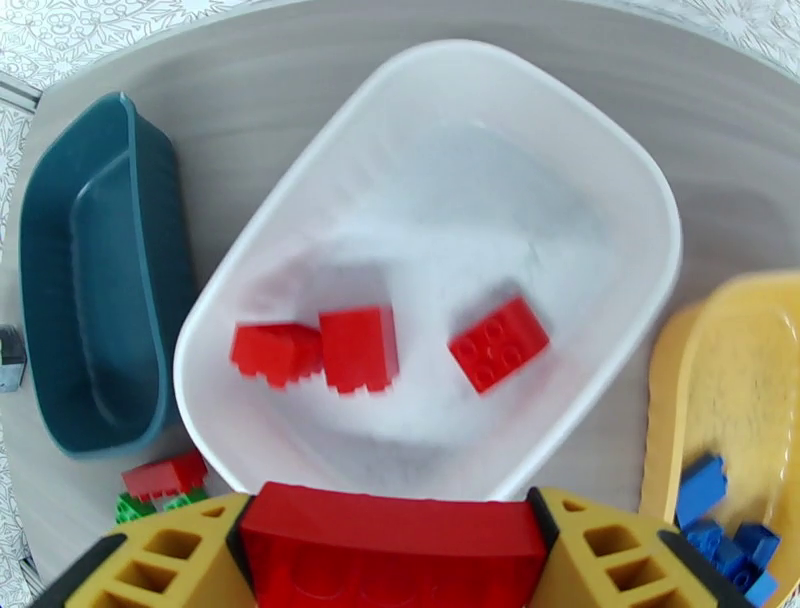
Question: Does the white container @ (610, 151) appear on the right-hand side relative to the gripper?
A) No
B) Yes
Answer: B)

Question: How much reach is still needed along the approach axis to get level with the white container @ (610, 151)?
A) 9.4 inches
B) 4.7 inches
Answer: B)

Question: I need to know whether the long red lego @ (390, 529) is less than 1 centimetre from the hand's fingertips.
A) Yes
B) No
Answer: B)

